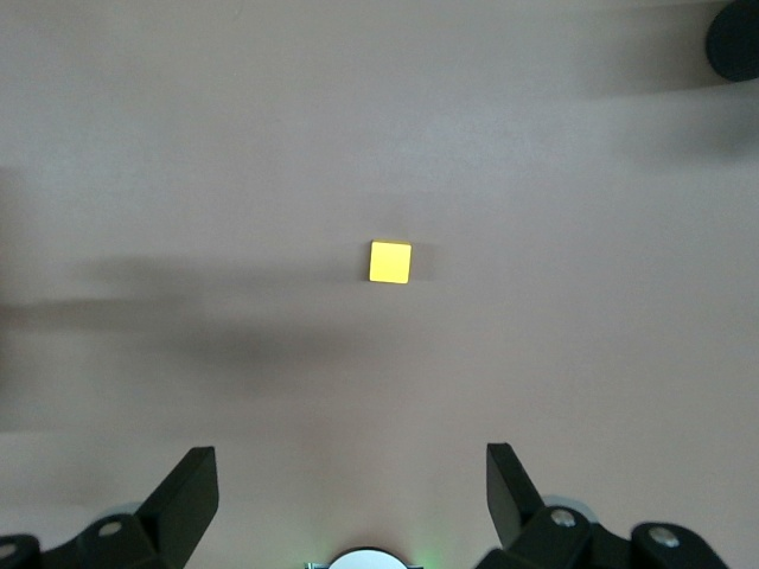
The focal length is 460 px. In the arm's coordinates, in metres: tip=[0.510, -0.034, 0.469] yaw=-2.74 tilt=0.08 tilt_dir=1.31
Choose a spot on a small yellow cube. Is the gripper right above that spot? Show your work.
Small yellow cube: at (391, 255)
Where the gripper would land: (386, 274)
Error right in the image ≈ 0.007 m
Error up in the image ≈ 0.024 m
Image right, in the arm's axes = (cos(yaw), sin(yaw)) = (cos(-2.74), sin(-2.74)) = (-0.920, -0.391)
Image up, in the arm's axes = (-sin(yaw), cos(yaw)) = (0.391, -0.920)
Move = error right × image right + error up × image up = 0.007 × (-0.920, -0.391) + 0.024 × (0.391, -0.920) = (0.003, -0.025) m
New position = tip + move = (0.510, -0.034) + (0.003, -0.025) = (0.513, -0.059) m
Distance to move = √(0.003² + (-0.025)²) = 0.025 m
Lined up (within 0.02 m)? 0.025 ≥ 0.02, so no
